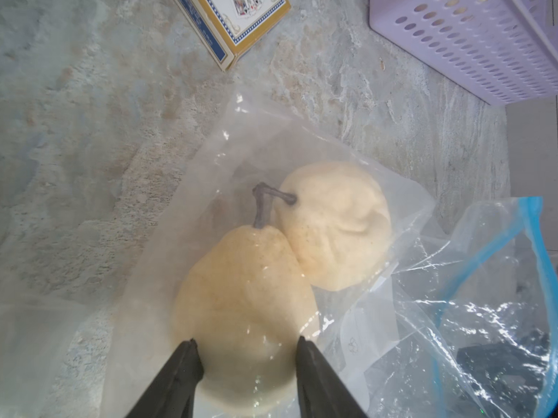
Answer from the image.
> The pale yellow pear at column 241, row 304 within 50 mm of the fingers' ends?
Yes
